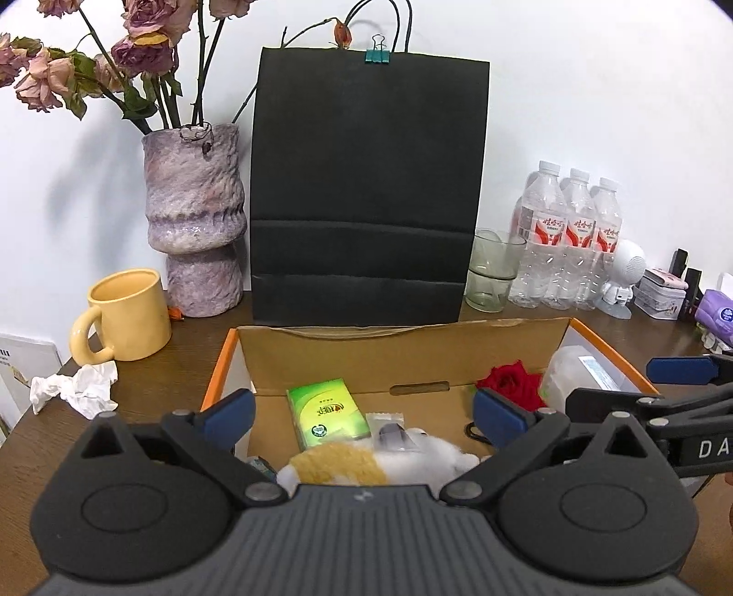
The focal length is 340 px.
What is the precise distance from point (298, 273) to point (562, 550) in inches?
14.55

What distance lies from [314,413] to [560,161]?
0.501 m

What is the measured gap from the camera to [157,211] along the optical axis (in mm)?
329

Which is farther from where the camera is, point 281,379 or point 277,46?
point 277,46

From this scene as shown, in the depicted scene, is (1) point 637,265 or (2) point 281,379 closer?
(2) point 281,379

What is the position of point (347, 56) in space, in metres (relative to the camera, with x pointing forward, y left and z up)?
(0.292, 0.019, 0.266)

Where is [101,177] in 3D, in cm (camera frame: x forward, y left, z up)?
(41.0, 43.5, 21.4)

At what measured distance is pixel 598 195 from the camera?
1.438 ft

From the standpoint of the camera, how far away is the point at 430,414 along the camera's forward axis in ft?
0.933

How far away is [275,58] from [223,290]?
28.6cm

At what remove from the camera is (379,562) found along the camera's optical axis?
41 mm

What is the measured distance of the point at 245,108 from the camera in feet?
1.247

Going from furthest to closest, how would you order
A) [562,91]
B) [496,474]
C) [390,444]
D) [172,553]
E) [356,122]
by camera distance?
[562,91] > [356,122] > [390,444] > [496,474] > [172,553]

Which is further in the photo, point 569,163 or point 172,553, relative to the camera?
point 569,163

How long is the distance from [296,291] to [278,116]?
7.81 inches

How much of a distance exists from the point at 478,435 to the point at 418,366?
81mm

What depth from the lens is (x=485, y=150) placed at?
0.436 metres

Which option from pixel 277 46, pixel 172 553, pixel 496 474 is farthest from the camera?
pixel 277 46

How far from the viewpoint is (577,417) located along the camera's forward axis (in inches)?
5.42

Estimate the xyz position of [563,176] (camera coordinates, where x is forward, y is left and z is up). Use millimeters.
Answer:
(450, -313, 208)

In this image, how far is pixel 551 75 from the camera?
1.229ft

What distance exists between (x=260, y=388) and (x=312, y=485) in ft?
0.797

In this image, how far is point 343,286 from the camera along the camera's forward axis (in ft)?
1.285
